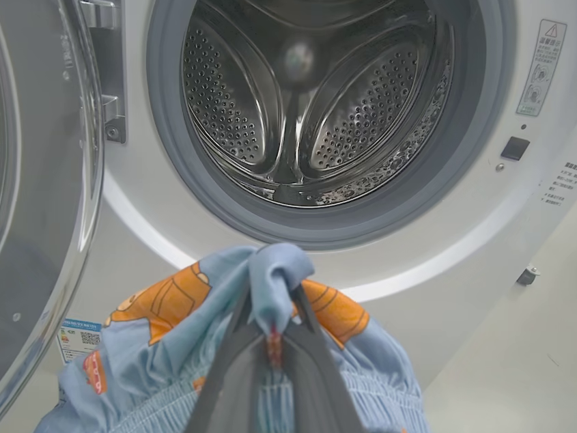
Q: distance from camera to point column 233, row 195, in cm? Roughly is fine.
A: Looks like 37 centimetres.
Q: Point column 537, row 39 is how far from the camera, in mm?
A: It's 298 millimetres away.
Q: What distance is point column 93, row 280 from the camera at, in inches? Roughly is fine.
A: Roughly 15 inches from the viewpoint.
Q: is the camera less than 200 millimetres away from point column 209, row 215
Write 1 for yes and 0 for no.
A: 0
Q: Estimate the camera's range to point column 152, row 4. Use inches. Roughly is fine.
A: The camera is 10 inches from point column 152, row 4.
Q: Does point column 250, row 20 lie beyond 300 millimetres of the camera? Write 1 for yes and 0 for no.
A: 1
